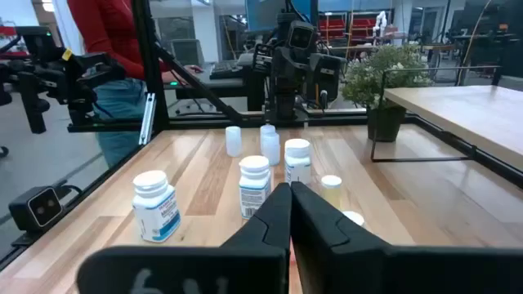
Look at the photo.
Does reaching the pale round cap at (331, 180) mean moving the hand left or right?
From what I can see, right.

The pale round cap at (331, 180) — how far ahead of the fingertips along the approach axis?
Approximately 225 millimetres.

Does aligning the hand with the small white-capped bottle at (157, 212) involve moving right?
no

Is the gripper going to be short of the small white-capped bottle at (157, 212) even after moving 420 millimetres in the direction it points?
no

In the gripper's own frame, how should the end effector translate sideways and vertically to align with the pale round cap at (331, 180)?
The gripper should go 80 millimetres right and 110 millimetres down.

